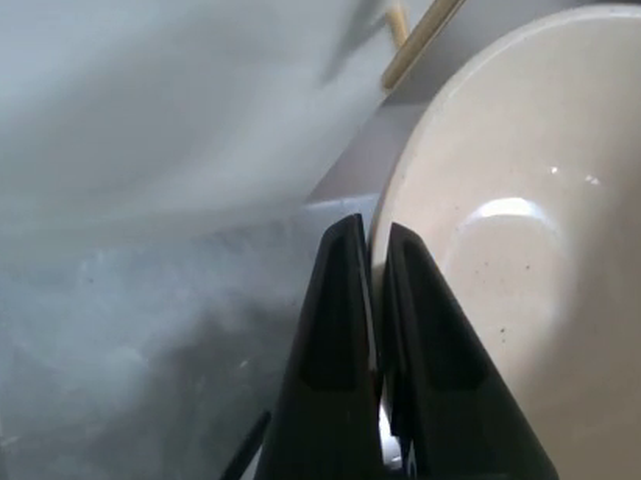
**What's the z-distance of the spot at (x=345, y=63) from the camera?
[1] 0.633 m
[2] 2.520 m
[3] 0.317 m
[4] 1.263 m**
3

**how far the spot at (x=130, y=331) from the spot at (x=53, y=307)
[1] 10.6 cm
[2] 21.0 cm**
1

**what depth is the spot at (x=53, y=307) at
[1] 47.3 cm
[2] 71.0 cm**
2

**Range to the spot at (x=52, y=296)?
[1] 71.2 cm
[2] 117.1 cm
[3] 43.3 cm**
1

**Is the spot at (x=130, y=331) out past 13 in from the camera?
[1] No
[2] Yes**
2

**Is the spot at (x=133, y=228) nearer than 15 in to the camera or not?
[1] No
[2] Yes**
1

